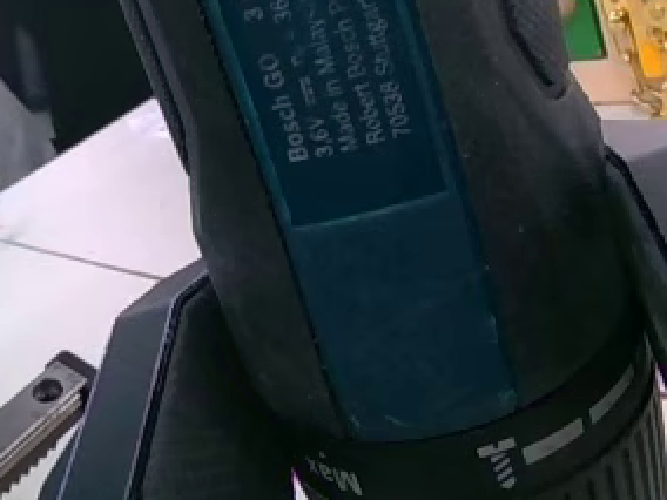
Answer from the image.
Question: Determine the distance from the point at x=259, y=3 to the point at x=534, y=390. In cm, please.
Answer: 3.6cm.

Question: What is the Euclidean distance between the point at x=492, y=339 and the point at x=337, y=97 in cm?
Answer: 2.2cm.

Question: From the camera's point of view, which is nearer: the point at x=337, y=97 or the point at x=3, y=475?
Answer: The point at x=337, y=97.

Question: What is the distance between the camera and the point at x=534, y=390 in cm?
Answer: 7.3cm.

